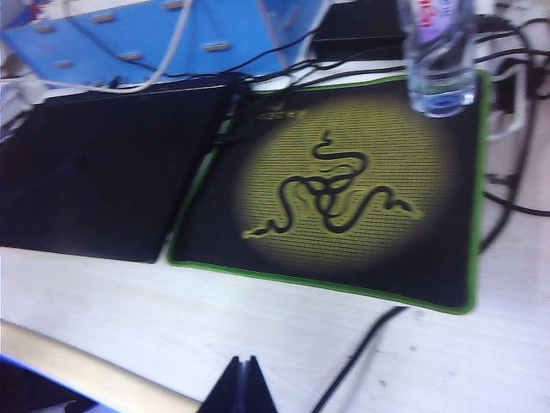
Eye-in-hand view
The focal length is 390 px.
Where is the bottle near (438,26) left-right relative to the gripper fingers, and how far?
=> right: 123 mm
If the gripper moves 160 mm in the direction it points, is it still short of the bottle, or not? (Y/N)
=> Y
